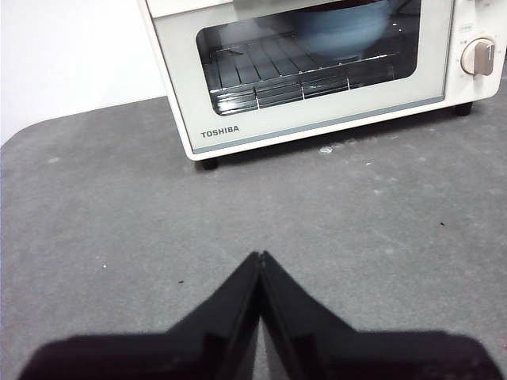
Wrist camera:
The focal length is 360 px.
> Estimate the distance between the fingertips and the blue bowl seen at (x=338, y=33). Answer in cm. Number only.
30.4
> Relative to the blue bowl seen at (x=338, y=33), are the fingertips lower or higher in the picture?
lower
